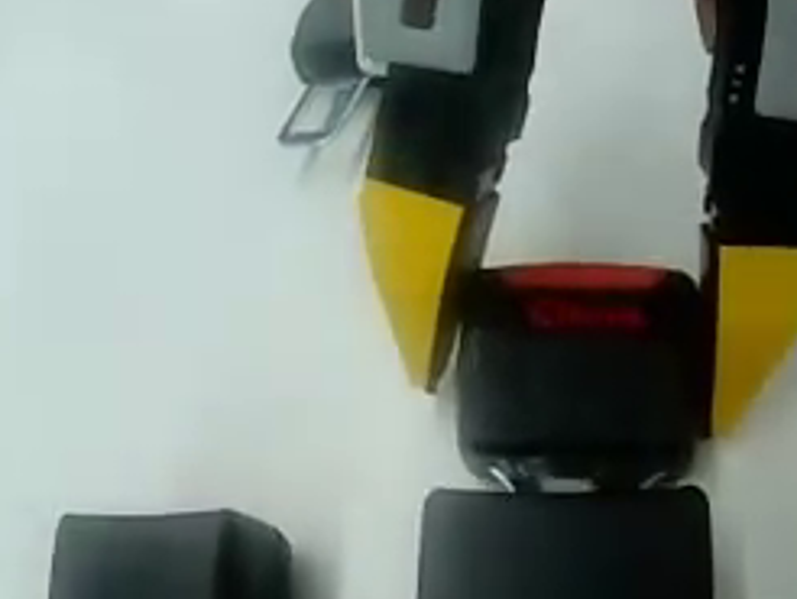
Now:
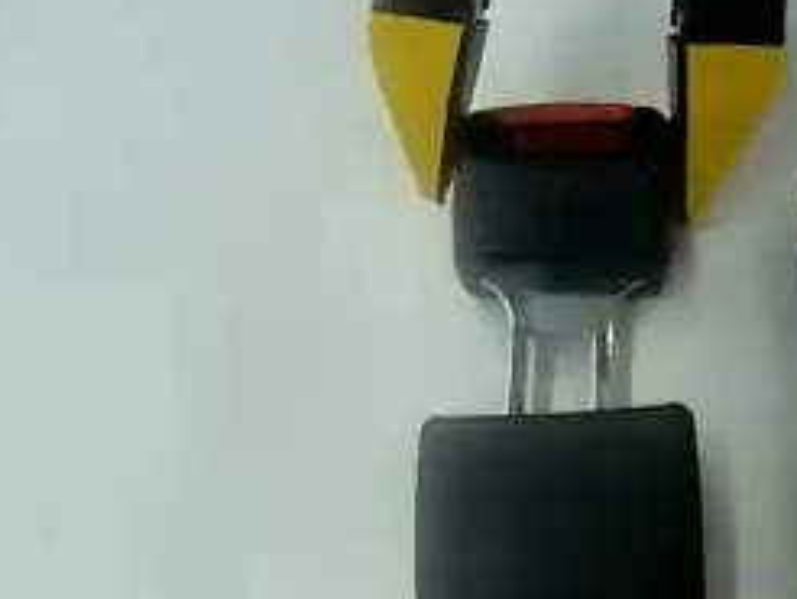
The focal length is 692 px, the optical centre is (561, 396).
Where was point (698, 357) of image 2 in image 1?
[324, 458]
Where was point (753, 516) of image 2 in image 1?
out of view
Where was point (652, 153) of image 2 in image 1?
moved
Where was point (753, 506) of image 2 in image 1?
out of view
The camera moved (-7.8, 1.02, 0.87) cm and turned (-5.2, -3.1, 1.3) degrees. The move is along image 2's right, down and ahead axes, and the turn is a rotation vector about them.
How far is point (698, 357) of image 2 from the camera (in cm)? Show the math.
Match in image 1: (324, 458)
Lens distortion: too large to triangulate
Depth ~ 15.2 cm
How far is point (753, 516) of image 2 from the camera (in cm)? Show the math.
Match in image 1: out of view, so can't triangulate
Depth ~ 13.7 cm
